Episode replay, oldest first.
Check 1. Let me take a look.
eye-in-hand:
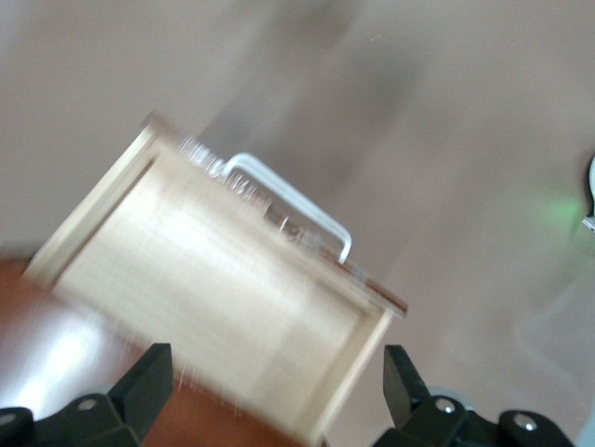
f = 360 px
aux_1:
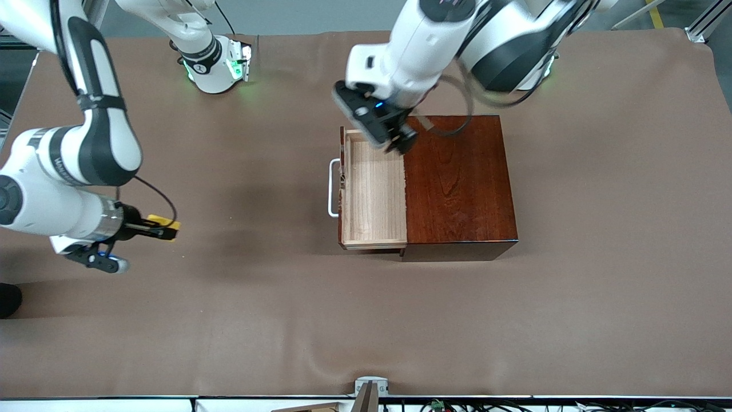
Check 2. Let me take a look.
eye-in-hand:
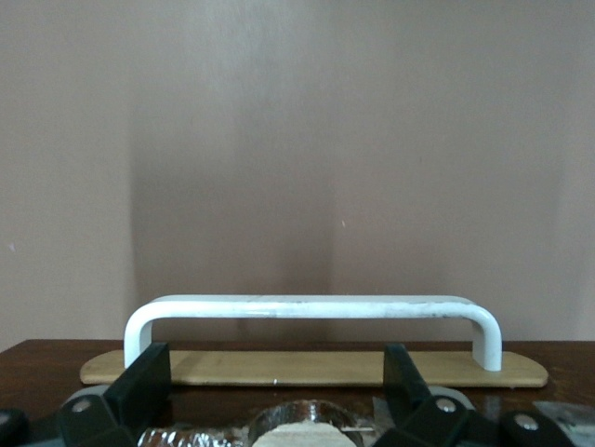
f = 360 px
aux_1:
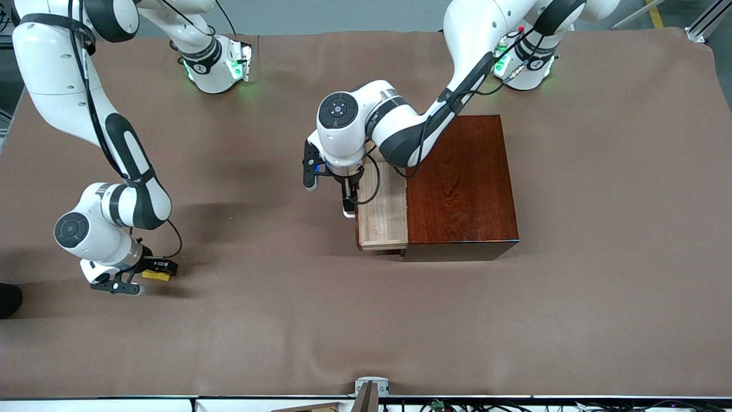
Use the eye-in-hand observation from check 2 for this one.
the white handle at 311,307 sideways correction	Right 1.5 cm.
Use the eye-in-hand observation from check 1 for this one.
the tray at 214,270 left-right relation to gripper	Left.
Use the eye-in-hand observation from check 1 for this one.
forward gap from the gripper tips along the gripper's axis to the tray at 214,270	23.2 cm.
